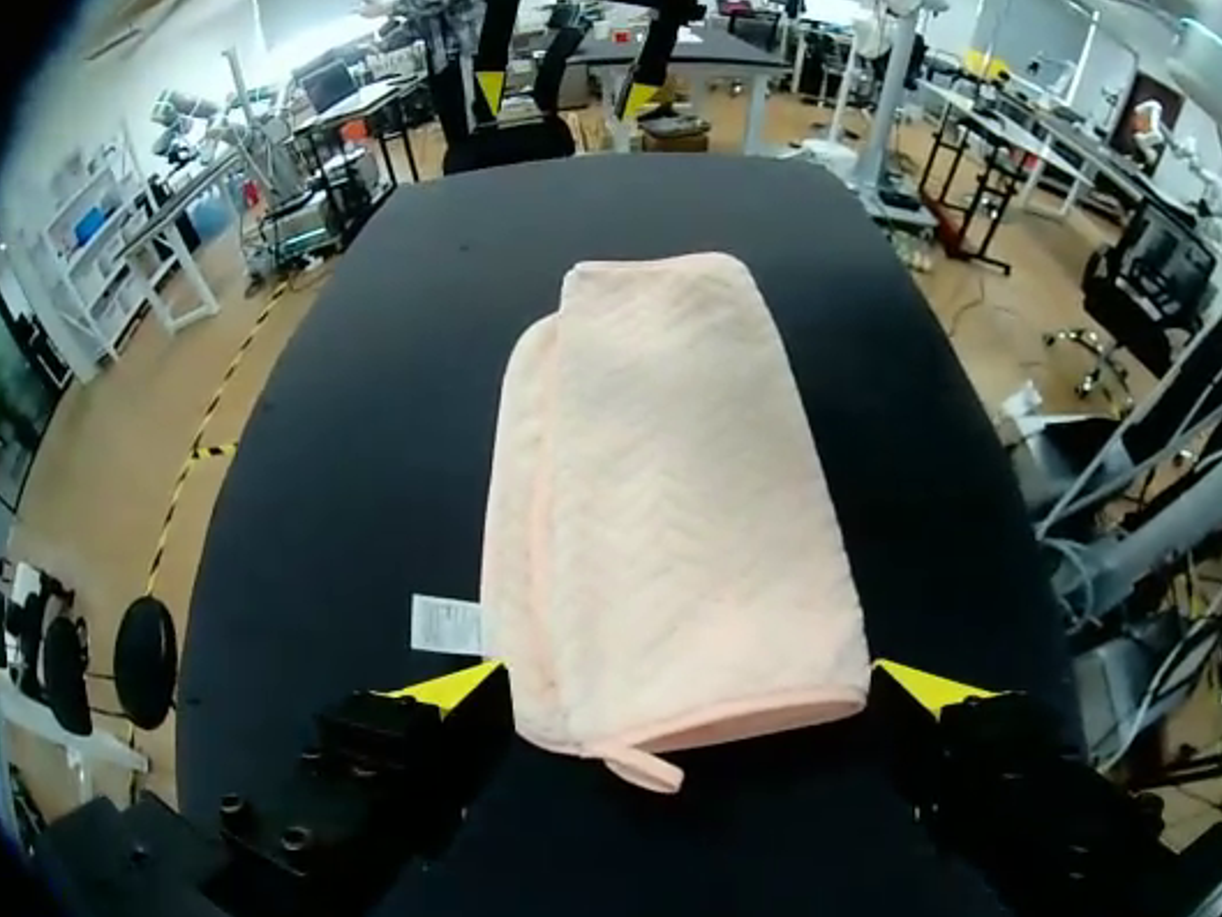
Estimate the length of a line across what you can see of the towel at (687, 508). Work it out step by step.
Actual size: about 20.4 cm
Opposite edges: (484, 570), (820, 469)
Apparent size = sqrt((820 - 484)^2 + (570 - 469)^2) = 351 px
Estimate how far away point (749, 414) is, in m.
0.29
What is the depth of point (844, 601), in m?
0.23
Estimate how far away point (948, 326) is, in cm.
157.2
